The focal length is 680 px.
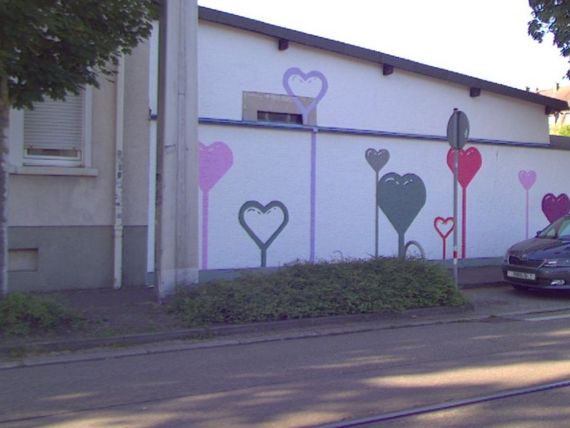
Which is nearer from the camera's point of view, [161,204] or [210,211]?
[161,204]

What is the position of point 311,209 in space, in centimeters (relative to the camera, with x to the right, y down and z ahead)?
(52, -9, 1328)

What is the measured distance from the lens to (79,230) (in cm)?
1127

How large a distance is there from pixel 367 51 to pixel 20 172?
7.12 metres

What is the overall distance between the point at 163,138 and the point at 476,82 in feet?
28.6

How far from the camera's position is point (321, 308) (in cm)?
946

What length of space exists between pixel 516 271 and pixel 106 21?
7957mm

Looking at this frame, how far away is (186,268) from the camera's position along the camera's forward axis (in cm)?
976

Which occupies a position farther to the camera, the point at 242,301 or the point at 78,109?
the point at 78,109

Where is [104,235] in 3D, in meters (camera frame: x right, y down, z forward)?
(-2.99, 0.34, 11.44)

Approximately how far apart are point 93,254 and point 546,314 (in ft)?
23.4

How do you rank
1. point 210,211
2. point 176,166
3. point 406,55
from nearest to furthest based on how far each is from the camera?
point 176,166, point 210,211, point 406,55

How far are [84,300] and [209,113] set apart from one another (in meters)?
4.30

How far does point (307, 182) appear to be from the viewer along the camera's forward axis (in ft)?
43.3

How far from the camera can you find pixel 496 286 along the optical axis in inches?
491

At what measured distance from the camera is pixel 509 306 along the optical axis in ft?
34.6

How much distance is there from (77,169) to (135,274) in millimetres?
1949

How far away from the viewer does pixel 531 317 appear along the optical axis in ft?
30.6

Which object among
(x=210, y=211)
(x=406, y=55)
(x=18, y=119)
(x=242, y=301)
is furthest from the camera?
(x=406, y=55)

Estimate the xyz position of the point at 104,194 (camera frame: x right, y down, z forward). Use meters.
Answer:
(-2.99, -0.32, 11.44)

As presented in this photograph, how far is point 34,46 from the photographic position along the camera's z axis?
852 centimetres

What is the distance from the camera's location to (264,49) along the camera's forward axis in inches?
515

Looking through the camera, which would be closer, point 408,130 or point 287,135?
point 287,135
